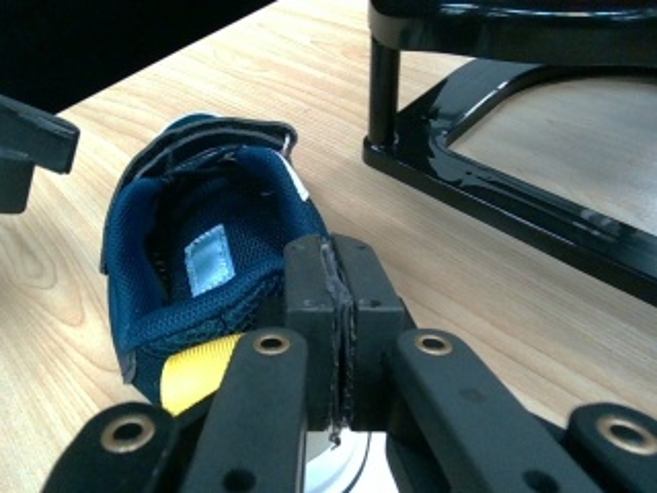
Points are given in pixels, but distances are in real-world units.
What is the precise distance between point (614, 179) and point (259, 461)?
0.276 metres

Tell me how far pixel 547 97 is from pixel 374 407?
0.304 meters

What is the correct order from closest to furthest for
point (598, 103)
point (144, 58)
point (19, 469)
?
point (19, 469) < point (598, 103) < point (144, 58)

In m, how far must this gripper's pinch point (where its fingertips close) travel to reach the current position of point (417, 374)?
0.052

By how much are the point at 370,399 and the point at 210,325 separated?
0.081 m

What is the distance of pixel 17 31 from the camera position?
2.496 feet

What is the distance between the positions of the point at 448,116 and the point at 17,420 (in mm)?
288

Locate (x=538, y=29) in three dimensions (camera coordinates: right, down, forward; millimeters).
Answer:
(75, -78, 168)

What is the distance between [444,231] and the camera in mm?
244

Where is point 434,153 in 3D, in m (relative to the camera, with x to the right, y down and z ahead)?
(0.061, -0.055, 0.269)

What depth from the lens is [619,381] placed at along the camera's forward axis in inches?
7.33

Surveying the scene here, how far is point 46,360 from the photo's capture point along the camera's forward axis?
0.668ft

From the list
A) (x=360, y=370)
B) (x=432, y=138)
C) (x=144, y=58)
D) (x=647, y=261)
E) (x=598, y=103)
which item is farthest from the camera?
(x=144, y=58)

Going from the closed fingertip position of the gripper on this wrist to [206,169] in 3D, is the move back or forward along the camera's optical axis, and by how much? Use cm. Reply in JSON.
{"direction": "forward", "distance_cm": 9.5}

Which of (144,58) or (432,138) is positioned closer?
(432,138)

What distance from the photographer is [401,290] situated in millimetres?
220

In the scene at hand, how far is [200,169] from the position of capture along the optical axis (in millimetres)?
207

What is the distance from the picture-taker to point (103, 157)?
31.2 cm

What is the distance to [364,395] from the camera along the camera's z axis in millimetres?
80

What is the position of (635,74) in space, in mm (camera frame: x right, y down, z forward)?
(210, -118, 327)

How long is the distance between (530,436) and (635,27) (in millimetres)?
160

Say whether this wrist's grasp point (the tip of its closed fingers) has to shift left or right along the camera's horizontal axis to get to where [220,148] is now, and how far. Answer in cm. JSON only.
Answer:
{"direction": "left", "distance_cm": 5.0}

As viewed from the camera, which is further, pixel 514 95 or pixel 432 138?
pixel 514 95

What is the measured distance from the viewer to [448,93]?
0.309 meters

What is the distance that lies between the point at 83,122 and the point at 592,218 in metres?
0.361

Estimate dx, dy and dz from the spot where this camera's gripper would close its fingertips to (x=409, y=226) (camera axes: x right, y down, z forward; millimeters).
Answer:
(45, -17, 134)
